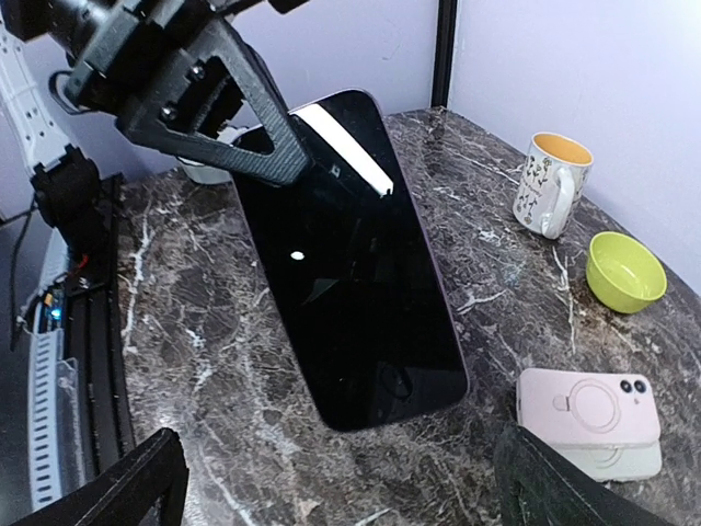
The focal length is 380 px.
How far do the fingertips need to slide left or right to match up with the phone near <573, 410> (meters)? Tell me briefly. 0.201m right, approximately.
